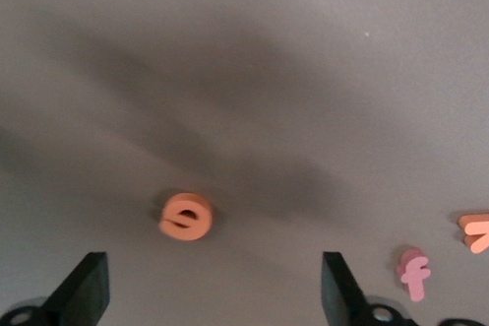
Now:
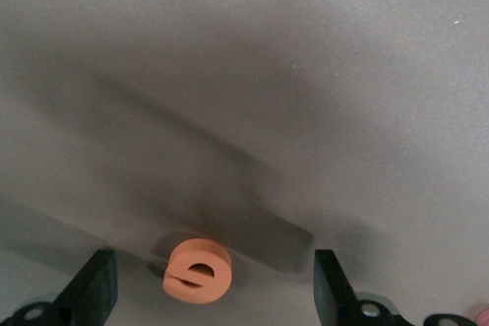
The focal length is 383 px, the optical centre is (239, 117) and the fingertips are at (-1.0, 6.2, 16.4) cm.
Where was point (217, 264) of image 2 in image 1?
[201, 211]
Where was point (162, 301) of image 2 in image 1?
[157, 236]
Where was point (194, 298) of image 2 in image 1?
[183, 236]
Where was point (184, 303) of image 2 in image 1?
[175, 239]
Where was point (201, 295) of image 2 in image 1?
[188, 234]
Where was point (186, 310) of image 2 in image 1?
[177, 243]
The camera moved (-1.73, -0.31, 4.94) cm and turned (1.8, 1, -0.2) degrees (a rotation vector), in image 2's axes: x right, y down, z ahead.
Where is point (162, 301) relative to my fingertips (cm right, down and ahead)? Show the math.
Match in image 1: (157, 236)
Lens distortion: small
Corrected for the turn = (157, 236) rotated by (-1.8, -1, 0.2) degrees = (149, 250)
Parallax in y = 250 − 301 = -51 px
Pixels from centre = 250 − 117 = 133 px
Depth = (focal length × move down − pixels from centre × move ahead) ÷ parallax = (383 × (-0.31) − 133 × 4.94) ÷ (-51) = (-118.73 − 657.02) ÷ (-51) = -775.75 ÷ (-51) = 15.2 cm
Right of the camera = (x − centre x) × depth ÷ focal length = (162 − 239) × 15.2 ÷ 383 = -3.1 cm
Down from the camera = (y − centre y) × depth ÷ focal length = (301 − 117) × 15.2 ÷ 383 = 7.3 cm
From the fingertips = (right, down, depth) − fingertips = (-3.1, 7.3, 15.2) − (-1.0, 6.2, 16.4) = (-2.1, 1.1, -1.2) cm
Would closing now pinch that exact spot? maybe
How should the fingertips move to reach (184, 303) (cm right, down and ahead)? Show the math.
Match in image 1: (175, 239)
Lens distortion: small
Corrected for the turn = (175, 239) rotated by (-1.8, -1, 0.2) degrees = (167, 253)
Parallax in y = 253 − 303 = -50 px
Pixels from centre = 253 − 117 = 136 px
Depth = (focal length × move down − pixels from centre × move ahead) ÷ parallax = (383 × (-0.31) − 136 × 4.94) ÷ (-50) = (-118.73 − 671.84) ÷ (-50) = -790.57 ÷ (-50) = 15.8 cm
Right of the camera = (x − centre x) × depth ÷ focal length = (184 − 239) × 15.8 ÷ 383 = -2.3 cm
Down from the camera = (y − centre y) × depth ÷ focal length = (303 − 117) × 15.8 ÷ 383 = 7.7 cm
From the fingertips = (right, down, depth) − fingertips = (-2.3, 7.7, 15.8) − (-1.0, 6.2, 16.4) = (-1.3, 1.5, -0.6) cm
Would closing now pinch that exact spot? maybe
